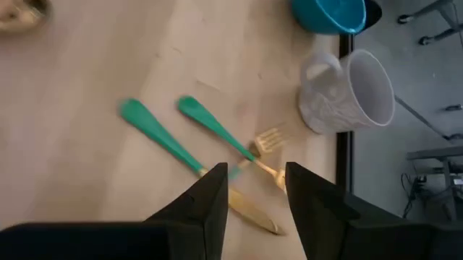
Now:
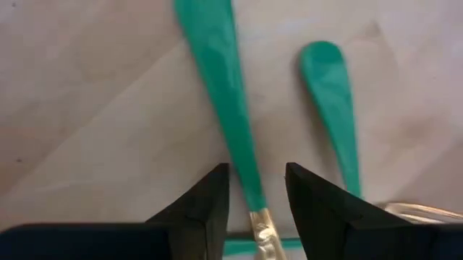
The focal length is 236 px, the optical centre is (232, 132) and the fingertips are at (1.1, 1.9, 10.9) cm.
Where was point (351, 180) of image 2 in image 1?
[232, 141]
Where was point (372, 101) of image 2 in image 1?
[217, 107]
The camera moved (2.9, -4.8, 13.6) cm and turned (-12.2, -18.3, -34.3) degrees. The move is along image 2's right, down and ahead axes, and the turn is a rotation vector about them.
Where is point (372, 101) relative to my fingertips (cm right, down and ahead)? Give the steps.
Match in image 1: (217, 107)
Lens distortion: small
With the camera's turn undone = (217, 107) rotated by (12.2, 18.3, 34.3) degrees = (325, 74)
Parallax in x = 325 - 372 = -47 px
Pixels from centre = 325 - 232 = 93 px
Depth = (focal length × move right - pixels from centre × move ahead) / parallax = (236 × 2.9 - 93 × 13.6) / (-47) = (684.4 - 1264.8) / (-47) = -580.4 / (-47) = 12.3 cm
Right of the camera = (x - centre x) × depth / focal length = (372 - 232) × 12.3 / 236 = 7.3 cm
Down from the camera = (y - centre y) × depth / focal length = (101 - 132) × 12.3 / 236 = -1.6 cm
From the fingertips = (right, down, depth) - fingertips = (7.3, -1.6, 12.3) - (1.1, 1.9, 10.9) = (6.2, -3.5, 1.4) cm
Is that point where the fingertips would close? no
